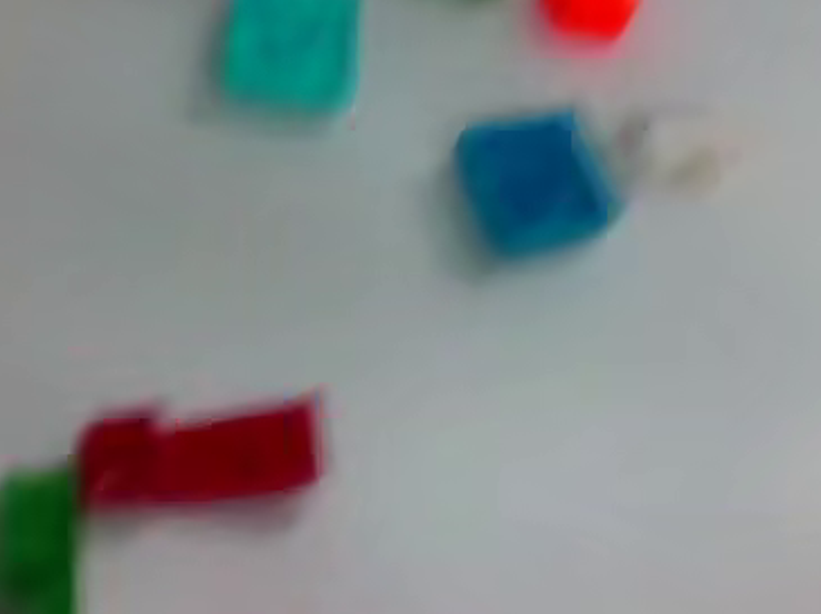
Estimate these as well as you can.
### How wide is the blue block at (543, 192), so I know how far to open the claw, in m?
0.034 m

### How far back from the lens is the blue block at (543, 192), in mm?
324 mm

